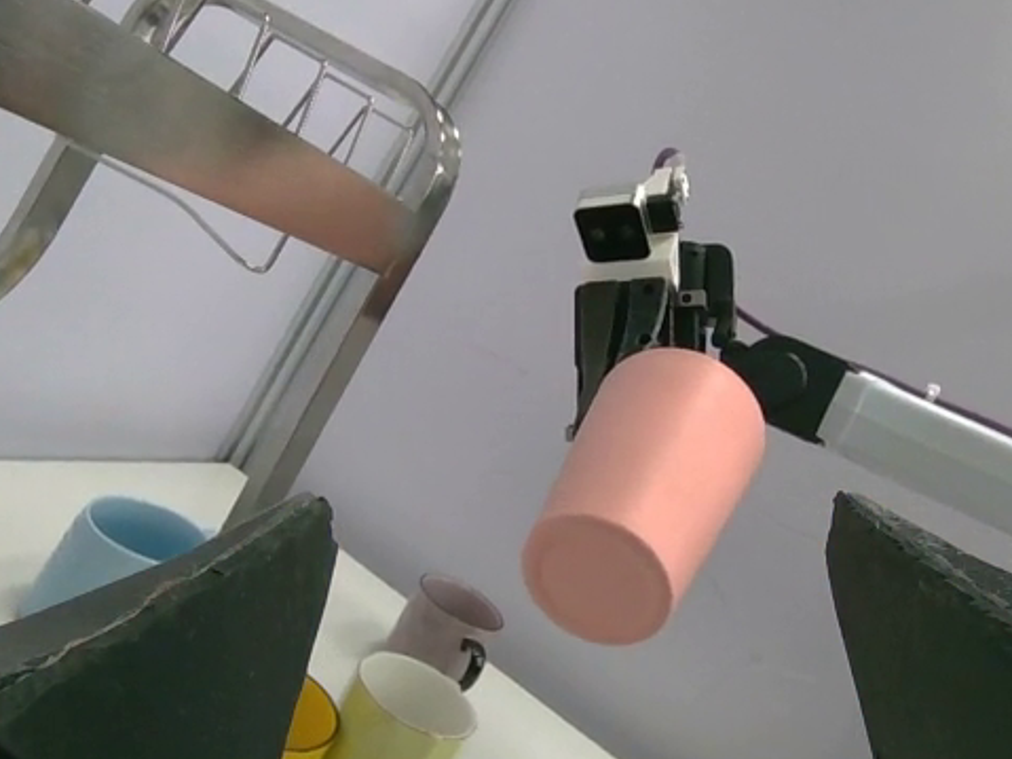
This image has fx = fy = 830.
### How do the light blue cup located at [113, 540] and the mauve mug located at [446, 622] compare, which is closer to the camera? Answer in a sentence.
The nearer one is the light blue cup.

